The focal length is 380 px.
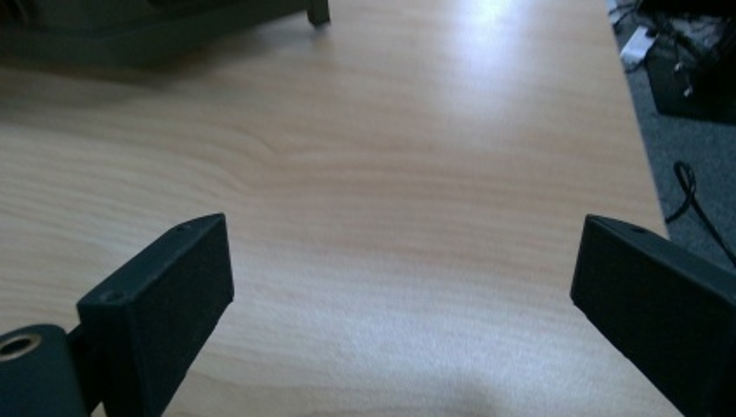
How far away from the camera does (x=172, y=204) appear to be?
0.180 metres

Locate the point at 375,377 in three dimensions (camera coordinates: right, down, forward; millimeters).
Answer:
(3, 59, 132)

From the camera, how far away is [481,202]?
177 mm

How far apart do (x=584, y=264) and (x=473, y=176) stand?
99 mm

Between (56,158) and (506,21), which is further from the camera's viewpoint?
(506,21)

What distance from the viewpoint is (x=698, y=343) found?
6.5 centimetres

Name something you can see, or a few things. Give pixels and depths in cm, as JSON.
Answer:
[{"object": "tray", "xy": [131, 33], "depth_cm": 18.0}]

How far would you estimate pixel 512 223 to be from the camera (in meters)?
0.170

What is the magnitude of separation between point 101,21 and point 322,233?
140 mm

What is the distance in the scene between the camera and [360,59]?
0.247 m

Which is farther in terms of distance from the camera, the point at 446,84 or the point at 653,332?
the point at 446,84

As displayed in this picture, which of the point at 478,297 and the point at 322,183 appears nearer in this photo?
the point at 478,297

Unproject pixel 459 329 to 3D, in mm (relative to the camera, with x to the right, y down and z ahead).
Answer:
(35, 46, 143)

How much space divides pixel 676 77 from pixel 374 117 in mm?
1408

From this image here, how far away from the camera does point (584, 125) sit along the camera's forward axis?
0.675 ft

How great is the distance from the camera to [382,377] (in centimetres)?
13.2

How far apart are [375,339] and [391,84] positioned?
0.506ft

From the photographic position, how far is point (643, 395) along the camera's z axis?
0.127 meters
